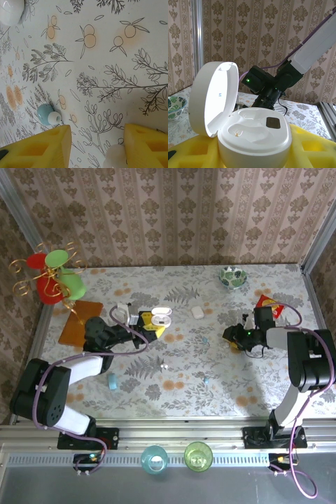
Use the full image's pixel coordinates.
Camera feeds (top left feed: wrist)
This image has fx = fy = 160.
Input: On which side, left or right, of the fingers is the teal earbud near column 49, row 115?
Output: left
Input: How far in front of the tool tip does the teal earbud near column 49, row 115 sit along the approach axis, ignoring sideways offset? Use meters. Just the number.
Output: 0.044
